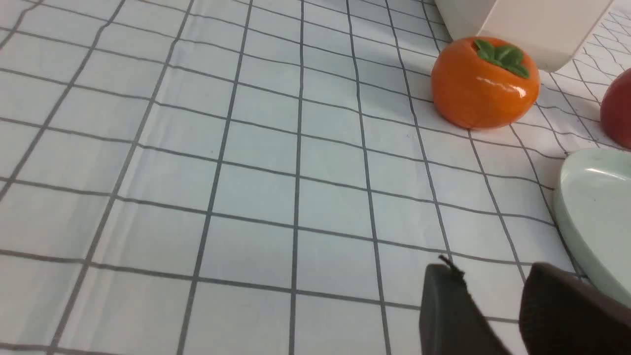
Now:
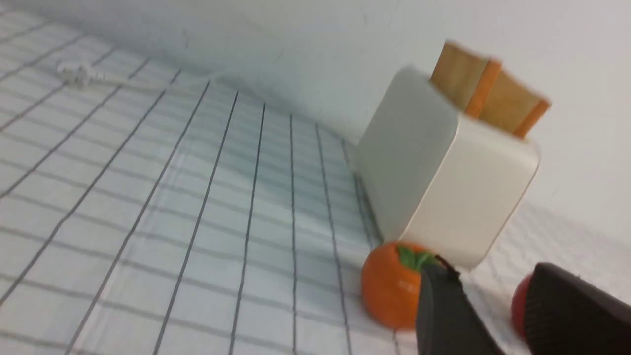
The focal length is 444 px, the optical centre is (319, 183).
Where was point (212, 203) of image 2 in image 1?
[259, 9]
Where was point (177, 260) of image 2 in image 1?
[230, 65]
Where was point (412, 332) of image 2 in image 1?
[489, 130]
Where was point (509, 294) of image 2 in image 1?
[598, 96]
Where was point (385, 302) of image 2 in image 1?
[461, 98]
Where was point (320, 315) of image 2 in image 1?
[388, 116]
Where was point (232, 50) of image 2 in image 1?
out of view
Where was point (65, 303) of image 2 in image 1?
[122, 105]
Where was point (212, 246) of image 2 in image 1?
[265, 52]
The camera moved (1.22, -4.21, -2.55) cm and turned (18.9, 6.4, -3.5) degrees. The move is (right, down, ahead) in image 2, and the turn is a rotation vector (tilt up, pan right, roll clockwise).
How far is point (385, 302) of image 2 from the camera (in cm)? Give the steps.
In image 1: (461, 98)
Lens distortion: small
Without the rotation = (461, 98) rotated by (-18.9, -6.4, 3.5) degrees = (407, 253)
Disparity in y = 253 - 302 = -49 px
Pixels from centre = 253 - 183 = 70 px
Depth = (focal length * move down - pixels from centre * move ahead) / disparity = (444 * (-4.21) - 70 * (-2.55)) / (-49) = (-1869.24 - (-178.5)) / (-49) = -1690.74 / (-49) = 34.5 cm
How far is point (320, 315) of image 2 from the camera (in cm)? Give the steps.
In image 1: (388, 116)
Lens distortion: small
Without the rotation = (388, 116) rotated by (-18.9, -6.4, 3.5) degrees = (337, 267)
Disparity in y = 267 - 315 = -48 px
Pixels from centre = 267 - 183 = 84 px
Depth = (focal length * move down - pixels from centre * move ahead) / disparity = (444 * (-4.21) - 84 * (-2.55)) / (-48) = (-1869.24 - (-214.2)) / (-48) = -1655.04 / (-48) = 34.5 cm
